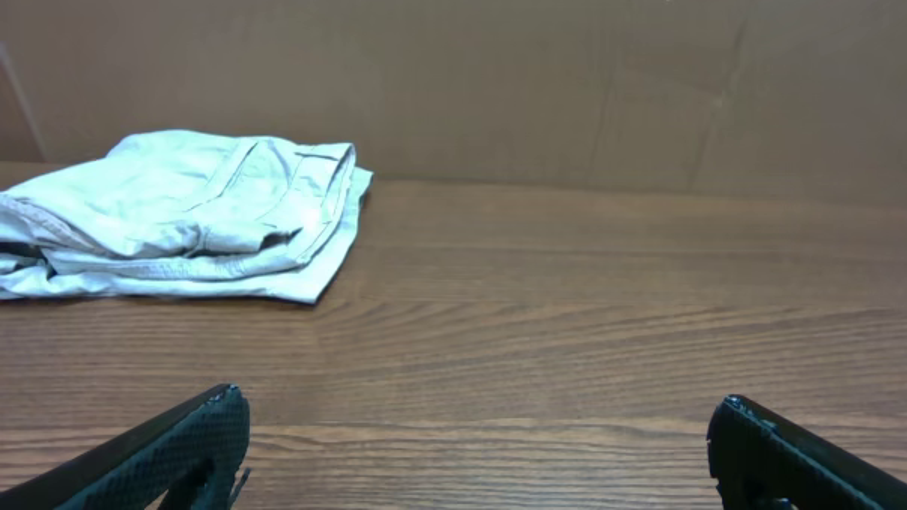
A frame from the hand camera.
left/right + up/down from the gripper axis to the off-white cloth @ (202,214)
24.0 cm to the left, 9.1 cm down
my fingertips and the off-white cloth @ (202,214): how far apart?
40.4 cm
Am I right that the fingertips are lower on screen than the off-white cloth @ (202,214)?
yes
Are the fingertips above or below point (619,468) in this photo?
above
